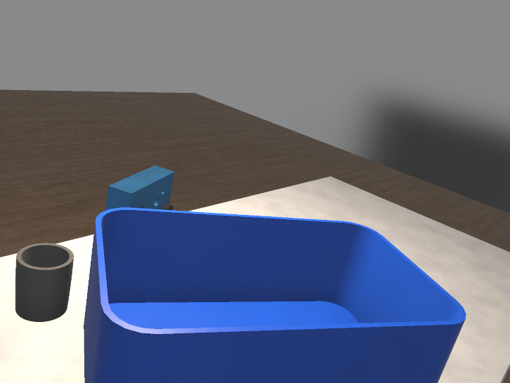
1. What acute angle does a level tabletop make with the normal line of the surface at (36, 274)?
0°
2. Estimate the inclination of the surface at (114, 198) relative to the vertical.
0°
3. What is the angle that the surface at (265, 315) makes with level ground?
0°
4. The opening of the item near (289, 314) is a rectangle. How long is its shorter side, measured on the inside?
8.7 in
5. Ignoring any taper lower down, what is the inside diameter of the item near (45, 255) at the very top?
2.0 in
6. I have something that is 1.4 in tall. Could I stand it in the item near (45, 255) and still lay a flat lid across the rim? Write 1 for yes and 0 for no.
1
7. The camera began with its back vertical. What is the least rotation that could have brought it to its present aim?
20°
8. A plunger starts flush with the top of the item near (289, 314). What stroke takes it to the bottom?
5.2 in
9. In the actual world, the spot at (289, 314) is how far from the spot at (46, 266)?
12.8 in
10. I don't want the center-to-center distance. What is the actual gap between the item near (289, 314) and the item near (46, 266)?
1.0 in
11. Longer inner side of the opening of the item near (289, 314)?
14.4 in
